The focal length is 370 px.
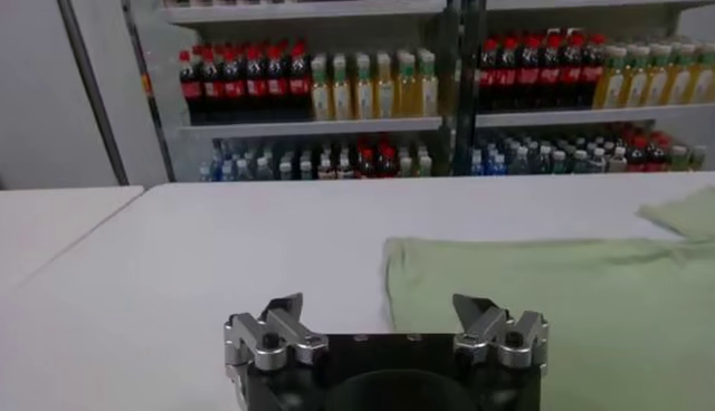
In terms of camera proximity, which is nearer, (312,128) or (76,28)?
(312,128)

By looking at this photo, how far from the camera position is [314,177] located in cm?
136.0

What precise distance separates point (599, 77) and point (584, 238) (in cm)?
107.4

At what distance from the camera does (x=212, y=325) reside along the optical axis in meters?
0.309

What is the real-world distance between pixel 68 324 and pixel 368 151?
1086 mm

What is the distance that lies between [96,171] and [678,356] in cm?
234.9

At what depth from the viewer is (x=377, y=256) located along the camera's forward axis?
0.396m

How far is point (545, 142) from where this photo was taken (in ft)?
4.657

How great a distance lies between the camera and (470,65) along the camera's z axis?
1082 millimetres

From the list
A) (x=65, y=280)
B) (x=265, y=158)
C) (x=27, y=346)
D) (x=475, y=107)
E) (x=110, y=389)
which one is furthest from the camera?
(x=265, y=158)

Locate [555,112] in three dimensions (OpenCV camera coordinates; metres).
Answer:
(0.659, -0.330, 1.218)

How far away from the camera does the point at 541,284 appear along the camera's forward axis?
0.345 meters

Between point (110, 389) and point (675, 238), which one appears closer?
point (110, 389)

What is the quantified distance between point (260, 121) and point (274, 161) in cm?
19.6

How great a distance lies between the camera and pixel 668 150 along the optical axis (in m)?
1.285

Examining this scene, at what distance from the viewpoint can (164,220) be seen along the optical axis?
0.477m

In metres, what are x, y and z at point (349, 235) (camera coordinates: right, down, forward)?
(-0.010, 0.028, 0.435)
